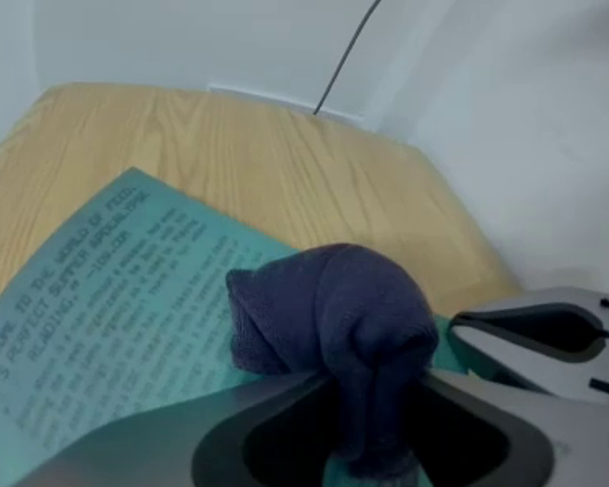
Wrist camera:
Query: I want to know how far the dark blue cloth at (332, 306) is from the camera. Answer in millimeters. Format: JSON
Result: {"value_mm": 93}
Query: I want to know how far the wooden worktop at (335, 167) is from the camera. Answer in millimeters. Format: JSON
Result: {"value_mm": 287}
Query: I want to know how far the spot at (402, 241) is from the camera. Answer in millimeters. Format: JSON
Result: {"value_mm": 244}
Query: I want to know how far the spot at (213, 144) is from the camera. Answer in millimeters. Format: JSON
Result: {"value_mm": 241}
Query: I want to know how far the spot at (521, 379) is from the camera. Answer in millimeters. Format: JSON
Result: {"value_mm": 78}
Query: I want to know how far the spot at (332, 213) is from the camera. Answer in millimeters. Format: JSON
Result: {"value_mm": 234}
